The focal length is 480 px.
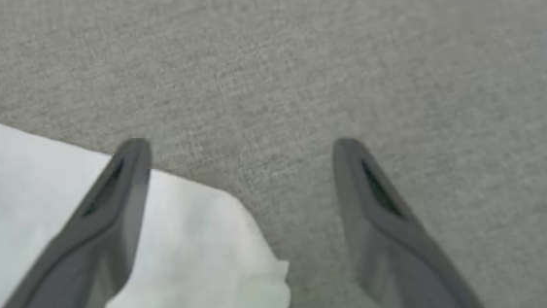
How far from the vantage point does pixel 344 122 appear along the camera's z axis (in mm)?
155

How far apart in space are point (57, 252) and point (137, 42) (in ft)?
0.341

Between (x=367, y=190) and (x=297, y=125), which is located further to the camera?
(x=297, y=125)

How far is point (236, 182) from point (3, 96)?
86 millimetres

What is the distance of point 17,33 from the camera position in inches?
6.43

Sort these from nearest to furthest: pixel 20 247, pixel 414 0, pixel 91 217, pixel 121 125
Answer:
pixel 91 217 → pixel 20 247 → pixel 121 125 → pixel 414 0

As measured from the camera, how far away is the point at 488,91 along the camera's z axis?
16.2 centimetres

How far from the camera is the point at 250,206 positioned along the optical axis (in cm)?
14.6

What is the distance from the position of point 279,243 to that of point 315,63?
0.062 meters

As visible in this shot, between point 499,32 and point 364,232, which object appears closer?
point 364,232

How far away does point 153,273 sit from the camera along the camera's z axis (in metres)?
0.134

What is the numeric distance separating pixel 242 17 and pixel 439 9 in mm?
71

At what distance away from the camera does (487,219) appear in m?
0.147

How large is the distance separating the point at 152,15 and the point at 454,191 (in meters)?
0.118

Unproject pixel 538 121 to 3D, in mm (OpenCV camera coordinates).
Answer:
(85, -11, 159)

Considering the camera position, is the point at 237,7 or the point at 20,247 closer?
the point at 20,247

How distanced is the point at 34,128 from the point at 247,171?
0.072m

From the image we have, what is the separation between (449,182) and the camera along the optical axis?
15.1 cm

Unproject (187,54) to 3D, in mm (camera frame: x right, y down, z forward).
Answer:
(-30, -35, 162)

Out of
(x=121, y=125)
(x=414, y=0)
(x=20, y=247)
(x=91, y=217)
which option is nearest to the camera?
(x=91, y=217)

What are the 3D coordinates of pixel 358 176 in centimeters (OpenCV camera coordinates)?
(1.7, 0.4, 9.7)

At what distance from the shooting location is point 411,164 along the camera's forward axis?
152 millimetres

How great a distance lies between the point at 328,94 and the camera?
0.159m
